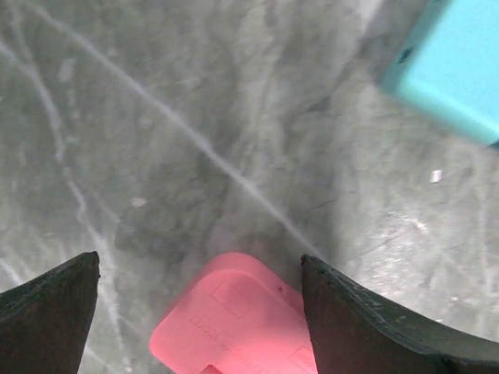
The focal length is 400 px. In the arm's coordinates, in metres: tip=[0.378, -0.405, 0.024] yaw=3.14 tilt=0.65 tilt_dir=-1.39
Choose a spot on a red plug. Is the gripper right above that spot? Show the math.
Red plug: pixel (231, 340)
Going straight down, the gripper lands at: (199, 258)
Error right in the picture ≈ 0.014 m
Error up in the picture ≈ -0.027 m
Picture right, in the arm's axes = (cos(yaw), sin(yaw)) = (cos(3.14), sin(3.14)) = (-1.000, 0.002)
Picture up, in the arm's axes = (-sin(yaw), cos(yaw)) = (-0.002, -1.000)
Move = error right × picture right + error up × picture up = 0.014 × (-1.000, 0.002) + (-0.027) × (-0.002, -1.000) = (-0.014, 0.027) m
Goal = tip + move = (0.378, -0.405) + (-0.014, 0.027) = (0.364, -0.378) m
Distance to move = √((-0.014)² + 0.027²) = 0.030 m
Lined up (within 0.02 m)? 0.030 ≥ 0.02, so no
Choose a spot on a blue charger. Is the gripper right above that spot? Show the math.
Blue charger: pixel (498, 67)
Going straight down, the gripper lands at: (199, 258)
Error right in the picture ≈ 0.083 m
Error up in the picture ≈ 0.066 m
Picture right, in the arm's axes = (cos(yaw), sin(yaw)) = (cos(3.14), sin(3.14)) = (-1.000, 0.002)
Picture up, in the arm's axes = (-sin(yaw), cos(yaw)) = (-0.002, -1.000)
Move = error right × picture right + error up × picture up = 0.083 × (-1.000, 0.002) + 0.066 × (-0.002, -1.000) = (-0.083, -0.066) m
Goal = tip + move = (0.378, -0.405) + (-0.083, -0.066) = (0.295, -0.471) m
Distance to move = √((-0.083)² + (-0.066)²) = 0.106 m
Lined up (within 0.02 m)? 0.106 ≥ 0.02, so no
